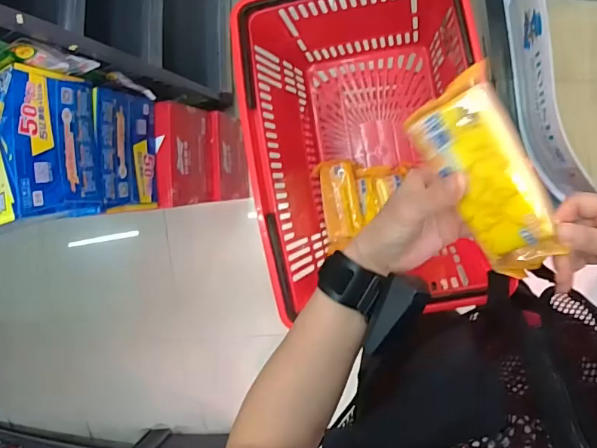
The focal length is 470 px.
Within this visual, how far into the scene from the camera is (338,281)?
373 millimetres

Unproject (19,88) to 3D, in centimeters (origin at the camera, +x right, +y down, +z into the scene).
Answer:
(-45.2, -21.3, 61.3)

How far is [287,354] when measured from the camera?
37.2 centimetres

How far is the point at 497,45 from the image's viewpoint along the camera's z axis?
0.54 metres

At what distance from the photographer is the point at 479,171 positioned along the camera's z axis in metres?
0.30

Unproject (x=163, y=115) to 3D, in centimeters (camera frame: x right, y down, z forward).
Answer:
(-31.5, -24.4, 101.2)

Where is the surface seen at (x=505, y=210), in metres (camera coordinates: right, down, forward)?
(0.144, -0.011, 0.302)

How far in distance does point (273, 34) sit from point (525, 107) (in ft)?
1.37

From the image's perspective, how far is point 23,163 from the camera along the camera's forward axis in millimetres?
621

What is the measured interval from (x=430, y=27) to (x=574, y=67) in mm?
287

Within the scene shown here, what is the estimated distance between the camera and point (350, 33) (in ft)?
2.34

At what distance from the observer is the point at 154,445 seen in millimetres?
1533

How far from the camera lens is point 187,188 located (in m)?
1.09

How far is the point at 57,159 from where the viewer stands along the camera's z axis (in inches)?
27.49
